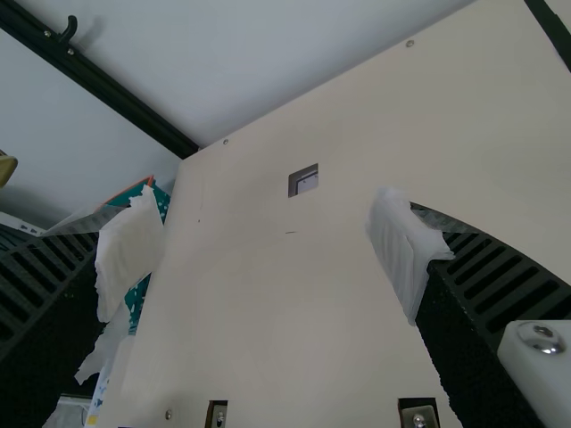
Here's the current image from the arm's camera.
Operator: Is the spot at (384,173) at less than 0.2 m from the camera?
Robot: no
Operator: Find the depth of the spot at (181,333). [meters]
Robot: Close to 0.619 m.
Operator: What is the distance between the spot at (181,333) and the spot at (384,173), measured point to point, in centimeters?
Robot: The distance is about 44.0 cm.
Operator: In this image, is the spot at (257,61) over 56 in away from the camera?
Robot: no
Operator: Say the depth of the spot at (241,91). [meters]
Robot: That's 0.784 m.
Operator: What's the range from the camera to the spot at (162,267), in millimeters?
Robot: The depth is 746 mm.
